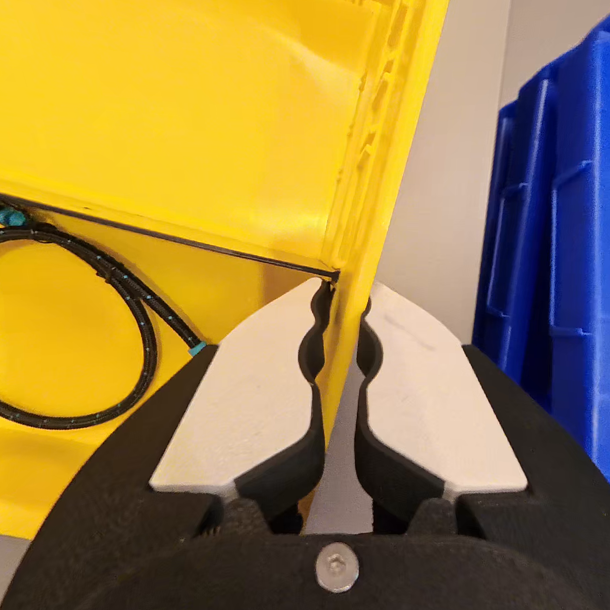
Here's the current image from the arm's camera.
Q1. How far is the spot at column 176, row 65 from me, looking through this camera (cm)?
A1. ~18.0 cm

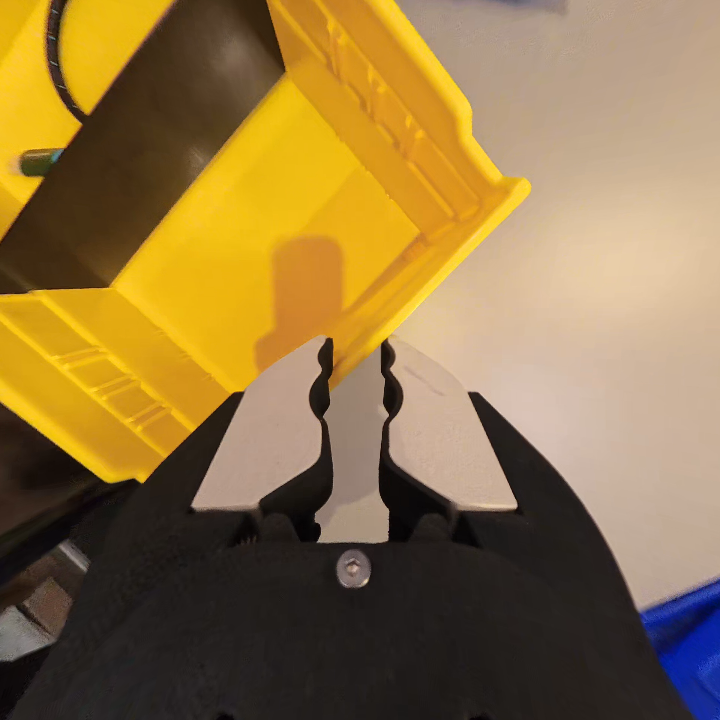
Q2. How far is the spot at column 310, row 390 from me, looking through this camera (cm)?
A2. ~9.5 cm

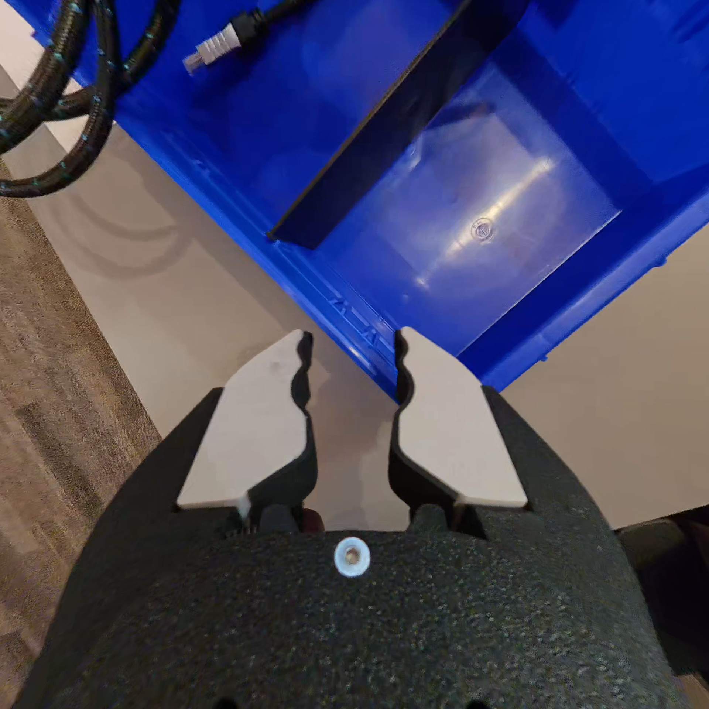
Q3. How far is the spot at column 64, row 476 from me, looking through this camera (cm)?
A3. ~134.7 cm

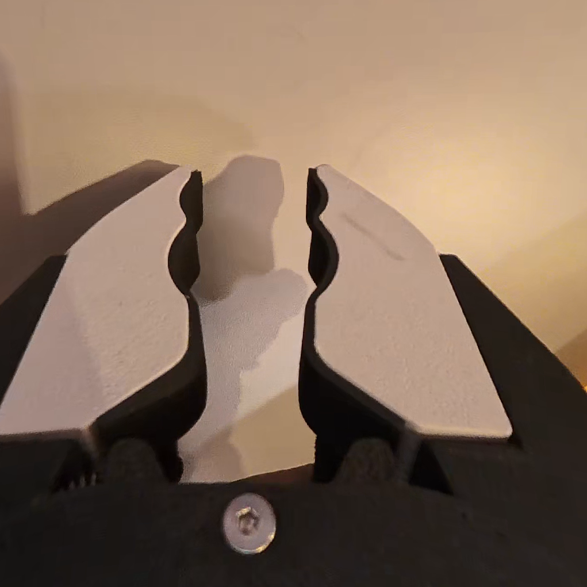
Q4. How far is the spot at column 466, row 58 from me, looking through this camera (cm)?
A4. ~18.5 cm

